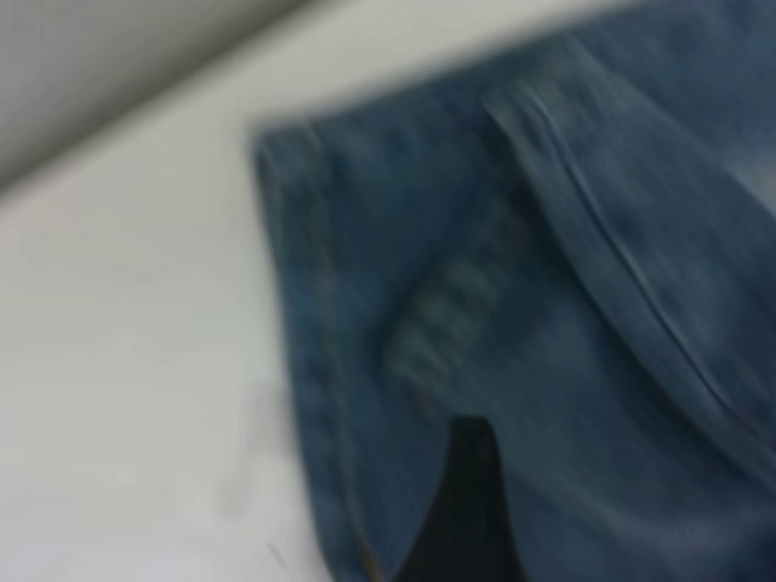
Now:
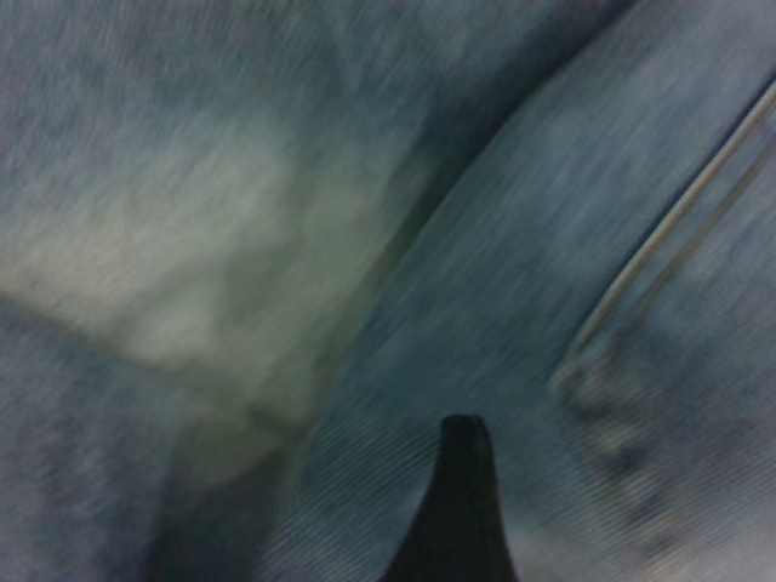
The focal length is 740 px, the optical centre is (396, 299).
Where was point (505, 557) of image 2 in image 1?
on the gripper
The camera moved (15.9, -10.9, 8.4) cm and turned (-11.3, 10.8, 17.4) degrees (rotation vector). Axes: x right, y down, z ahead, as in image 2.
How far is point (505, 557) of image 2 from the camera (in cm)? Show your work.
Same point in image 1: it moves with the camera, so can't triangulate
Depth ≈ 8.6 cm
